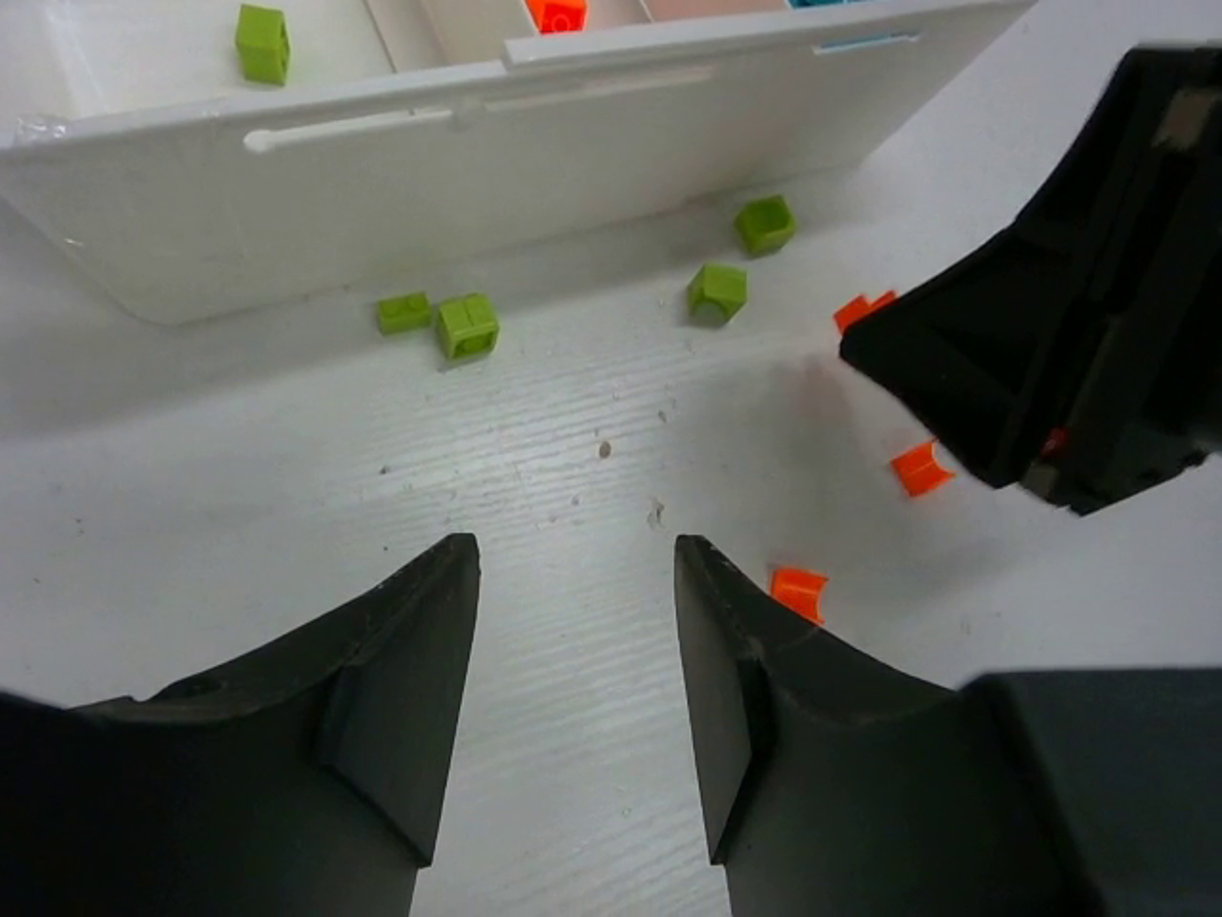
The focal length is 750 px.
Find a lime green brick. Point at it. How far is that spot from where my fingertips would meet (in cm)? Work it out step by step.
Where the fingertips would meet: pixel (586, 550), depth ≈ 14.9 cm
Lime green brick: pixel (718, 287), depth ≈ 26.1 cm
Forward = object depth - fingertip depth = 26.1 - 14.9 = 11.2 cm
Right of the fingertips ≈ 4.2 cm
Down from the fingertips ≈ -8.0 cm
Total distance = sqrt(forward^2 + right^2 + down^2) = sqrt(11.2^2 + 4.2^2 + (-8.0)^2) = 14.4 cm
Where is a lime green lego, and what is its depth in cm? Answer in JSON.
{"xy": [260, 39], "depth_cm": 23.9}
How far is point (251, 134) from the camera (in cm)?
16.1
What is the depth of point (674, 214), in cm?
28.2
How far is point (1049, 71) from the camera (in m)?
0.37
